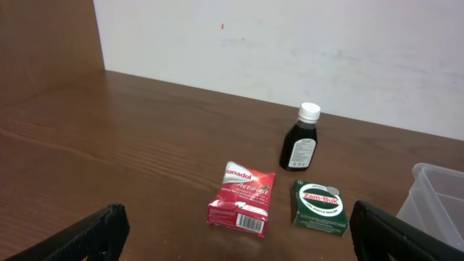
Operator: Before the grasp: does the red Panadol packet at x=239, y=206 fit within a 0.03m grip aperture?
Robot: no
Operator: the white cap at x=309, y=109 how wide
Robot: Approximately 0.028m.
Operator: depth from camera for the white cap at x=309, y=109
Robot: 0.335m or so.
